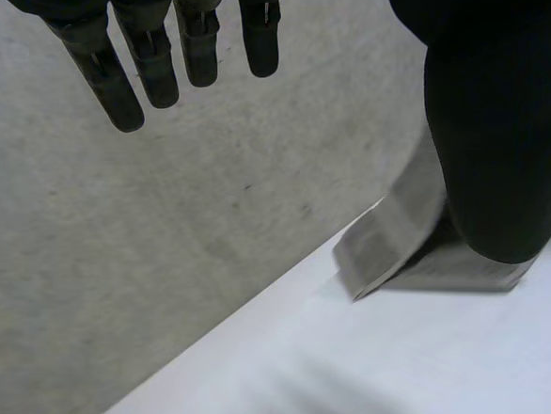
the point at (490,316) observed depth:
26.0 centimetres.
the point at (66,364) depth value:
52.8 centimetres.
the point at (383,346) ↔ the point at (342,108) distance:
56.9 centimetres.
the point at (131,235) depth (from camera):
58.4 centimetres.
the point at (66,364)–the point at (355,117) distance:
67.9 centimetres.
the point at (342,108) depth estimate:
76.7 centimetres.
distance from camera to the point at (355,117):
77.7 centimetres.
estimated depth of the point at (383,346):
29.7 centimetres.
